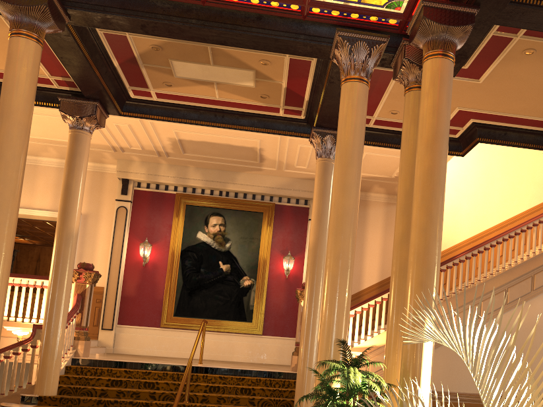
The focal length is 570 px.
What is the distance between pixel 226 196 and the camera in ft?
50.4

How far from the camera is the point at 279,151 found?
1318 centimetres

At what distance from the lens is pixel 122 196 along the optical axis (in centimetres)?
1517

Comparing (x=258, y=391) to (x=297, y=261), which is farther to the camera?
(x=297, y=261)

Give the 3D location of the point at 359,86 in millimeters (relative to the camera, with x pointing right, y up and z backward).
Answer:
(1080, 1438, -7338)

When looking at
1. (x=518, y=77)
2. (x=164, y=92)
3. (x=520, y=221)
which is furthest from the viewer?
(x=520, y=221)

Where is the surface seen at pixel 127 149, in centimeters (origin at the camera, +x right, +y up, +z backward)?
(-334, 120, -1427)

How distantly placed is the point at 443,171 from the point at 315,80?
144 inches

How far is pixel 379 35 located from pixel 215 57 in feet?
9.21

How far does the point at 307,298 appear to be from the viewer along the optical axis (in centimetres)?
989

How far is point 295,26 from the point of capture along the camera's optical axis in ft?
25.4

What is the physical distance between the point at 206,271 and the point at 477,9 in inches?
392

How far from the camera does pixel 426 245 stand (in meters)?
6.03

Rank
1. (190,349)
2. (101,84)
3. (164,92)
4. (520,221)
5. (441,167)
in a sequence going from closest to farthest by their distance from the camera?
(441,167) → (101,84) → (164,92) → (190,349) → (520,221)

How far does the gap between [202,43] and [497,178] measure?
10.3m

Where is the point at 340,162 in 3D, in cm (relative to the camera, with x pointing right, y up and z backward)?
(85, 49, -714)

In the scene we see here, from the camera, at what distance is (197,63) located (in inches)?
369

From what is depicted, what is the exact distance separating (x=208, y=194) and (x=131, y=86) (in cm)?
521

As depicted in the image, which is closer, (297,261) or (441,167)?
(441,167)

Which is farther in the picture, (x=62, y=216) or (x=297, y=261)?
(x=297, y=261)

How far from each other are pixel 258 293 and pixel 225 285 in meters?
0.85

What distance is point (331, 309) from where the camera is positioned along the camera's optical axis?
21.9ft

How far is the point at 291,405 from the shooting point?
962cm
